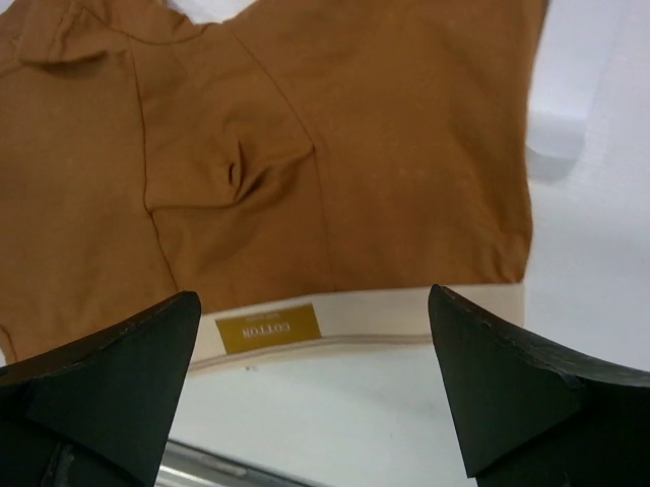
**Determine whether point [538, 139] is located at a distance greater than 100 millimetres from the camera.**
Yes

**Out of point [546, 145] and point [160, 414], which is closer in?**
Point [160, 414]

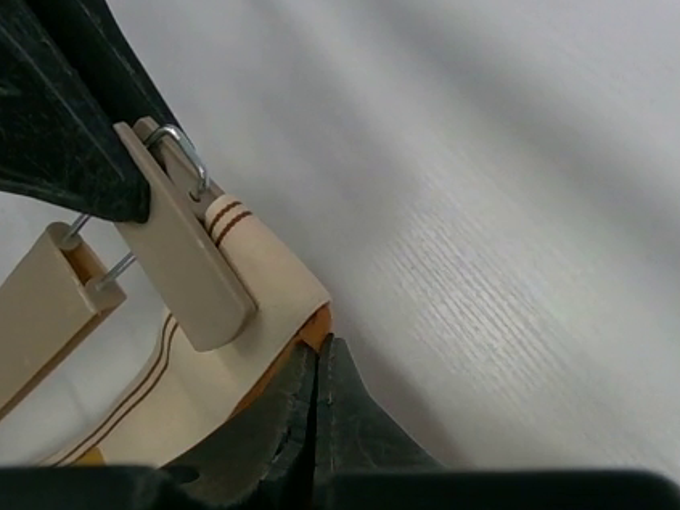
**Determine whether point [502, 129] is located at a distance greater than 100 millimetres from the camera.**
Yes

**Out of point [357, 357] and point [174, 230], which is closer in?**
Point [174, 230]

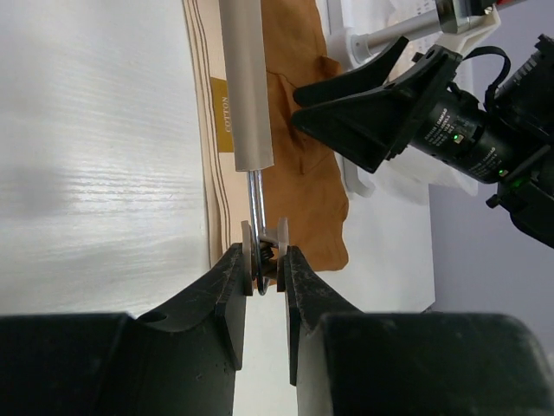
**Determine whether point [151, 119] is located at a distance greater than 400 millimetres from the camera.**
No

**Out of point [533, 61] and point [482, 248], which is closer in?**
Point [533, 61]

